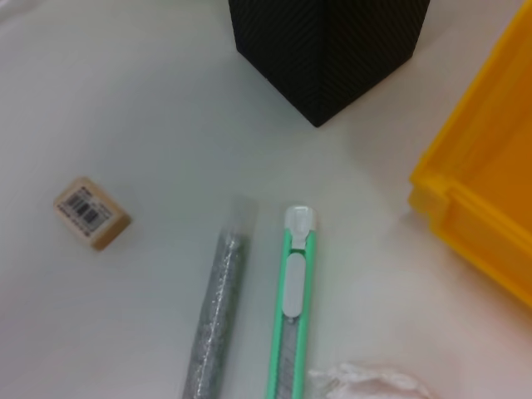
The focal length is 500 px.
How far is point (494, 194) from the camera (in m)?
0.25
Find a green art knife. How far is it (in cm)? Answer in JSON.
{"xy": [291, 312], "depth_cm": 22.0}
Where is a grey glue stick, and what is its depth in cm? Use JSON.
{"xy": [214, 316], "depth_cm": 23.0}
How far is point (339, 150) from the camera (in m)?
0.26
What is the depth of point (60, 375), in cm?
22.7
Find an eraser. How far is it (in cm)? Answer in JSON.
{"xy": [91, 213], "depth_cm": 24.6}
